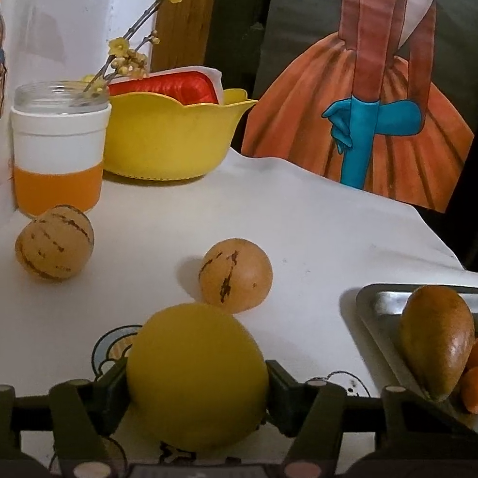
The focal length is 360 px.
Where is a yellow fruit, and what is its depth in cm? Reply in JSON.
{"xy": [198, 380], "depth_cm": 11.5}
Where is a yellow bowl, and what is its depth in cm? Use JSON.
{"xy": [158, 137], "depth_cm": 31.2}
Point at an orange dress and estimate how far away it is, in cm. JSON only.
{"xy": [357, 61], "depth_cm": 60.1}
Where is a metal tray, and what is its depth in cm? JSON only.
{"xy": [381, 303], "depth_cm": 23.8}
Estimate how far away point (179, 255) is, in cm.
26.8
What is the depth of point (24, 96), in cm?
23.2
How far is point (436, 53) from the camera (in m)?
0.562
